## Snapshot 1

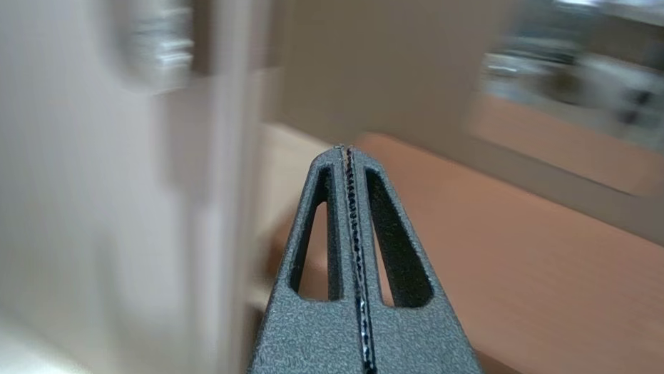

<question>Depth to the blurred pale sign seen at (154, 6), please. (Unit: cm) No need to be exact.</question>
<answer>It's about 34 centimeters away.</answer>
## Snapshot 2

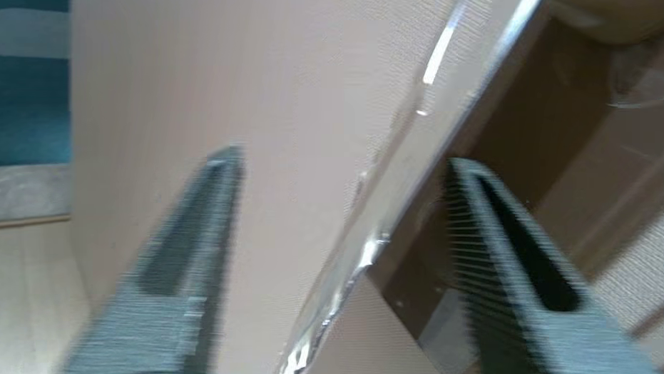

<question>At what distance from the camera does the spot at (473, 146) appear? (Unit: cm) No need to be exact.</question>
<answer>Roughly 17 centimeters from the viewpoint.</answer>
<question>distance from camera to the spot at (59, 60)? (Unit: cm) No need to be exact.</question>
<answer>Looks like 171 centimeters.</answer>
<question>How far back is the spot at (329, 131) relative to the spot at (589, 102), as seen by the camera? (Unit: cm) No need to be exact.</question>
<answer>Depth difference is 12 centimeters.</answer>
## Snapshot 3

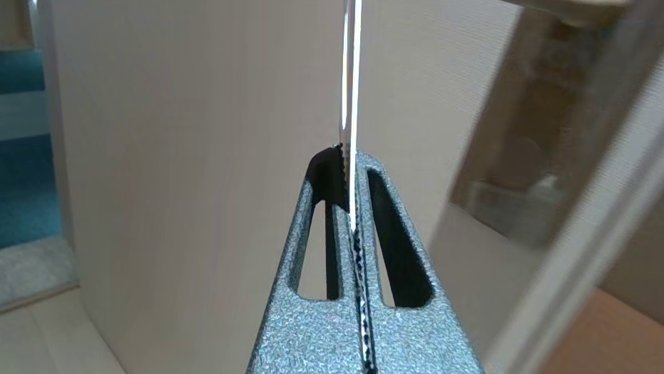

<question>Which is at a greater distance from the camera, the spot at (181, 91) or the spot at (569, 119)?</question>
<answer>The spot at (181, 91) is further away.</answer>
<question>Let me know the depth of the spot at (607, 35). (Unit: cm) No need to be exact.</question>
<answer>Roughly 25 centimeters from the viewpoint.</answer>
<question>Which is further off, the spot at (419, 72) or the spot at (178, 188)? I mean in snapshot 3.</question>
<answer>The farther one is the spot at (178, 188).</answer>
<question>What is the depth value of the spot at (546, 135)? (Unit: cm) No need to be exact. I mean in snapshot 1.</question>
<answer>The depth is 91 centimeters.</answer>
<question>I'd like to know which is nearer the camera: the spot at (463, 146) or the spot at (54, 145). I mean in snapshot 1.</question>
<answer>The closer one is the spot at (54, 145).</answer>
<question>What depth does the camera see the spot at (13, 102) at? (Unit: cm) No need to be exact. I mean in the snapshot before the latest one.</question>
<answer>It's about 146 centimeters away.</answer>
